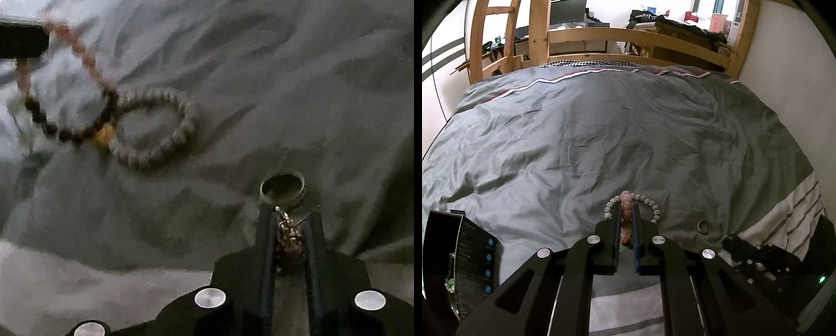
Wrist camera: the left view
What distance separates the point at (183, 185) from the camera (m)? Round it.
0.19m.

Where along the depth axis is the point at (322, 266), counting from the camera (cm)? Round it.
9cm.

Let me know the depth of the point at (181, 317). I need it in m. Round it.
0.08m.

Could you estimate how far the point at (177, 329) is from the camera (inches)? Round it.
3in.

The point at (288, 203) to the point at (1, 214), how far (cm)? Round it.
17cm.

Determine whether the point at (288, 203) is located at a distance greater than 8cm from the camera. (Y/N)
Y.

